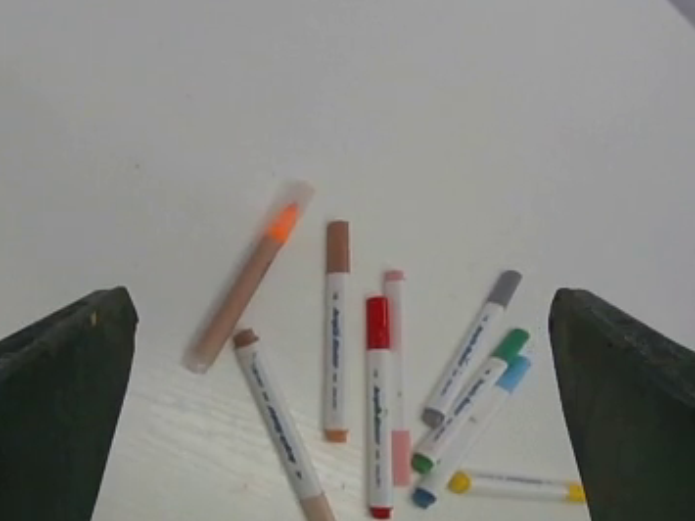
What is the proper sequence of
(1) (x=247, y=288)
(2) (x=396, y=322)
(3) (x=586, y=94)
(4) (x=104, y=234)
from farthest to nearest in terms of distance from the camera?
(3) (x=586, y=94), (2) (x=396, y=322), (1) (x=247, y=288), (4) (x=104, y=234)

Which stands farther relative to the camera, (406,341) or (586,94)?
(586,94)

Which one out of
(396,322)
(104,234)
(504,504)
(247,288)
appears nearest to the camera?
(104,234)

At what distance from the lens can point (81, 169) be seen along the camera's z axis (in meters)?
0.368

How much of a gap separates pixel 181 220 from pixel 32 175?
2.90 inches

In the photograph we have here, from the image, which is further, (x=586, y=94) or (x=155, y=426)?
(x=586, y=94)

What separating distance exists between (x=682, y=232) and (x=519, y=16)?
233 mm

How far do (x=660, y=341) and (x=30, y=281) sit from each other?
0.991 ft

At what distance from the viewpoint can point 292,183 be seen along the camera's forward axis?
17.01 inches

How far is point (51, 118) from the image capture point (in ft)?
1.194

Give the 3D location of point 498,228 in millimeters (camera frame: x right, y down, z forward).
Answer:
(102, -22, 517)

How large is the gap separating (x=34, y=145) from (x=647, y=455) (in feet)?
1.067

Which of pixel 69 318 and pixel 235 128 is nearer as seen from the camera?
pixel 69 318

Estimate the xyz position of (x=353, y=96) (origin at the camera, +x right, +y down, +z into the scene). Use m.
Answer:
(0.004, -0.100, 0.466)

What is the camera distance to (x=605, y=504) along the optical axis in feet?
0.397

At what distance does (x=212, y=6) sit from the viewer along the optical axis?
0.422 metres

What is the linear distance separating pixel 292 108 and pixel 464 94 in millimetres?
140

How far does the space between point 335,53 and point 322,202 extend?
0.096 meters

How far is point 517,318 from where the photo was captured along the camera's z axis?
0.514 metres

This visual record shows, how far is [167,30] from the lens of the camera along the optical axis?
0.404 meters

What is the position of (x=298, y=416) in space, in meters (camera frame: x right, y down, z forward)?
(-0.026, 0.082, 0.412)

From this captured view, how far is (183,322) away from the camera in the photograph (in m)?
0.384

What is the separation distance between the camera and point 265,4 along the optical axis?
0.441 m
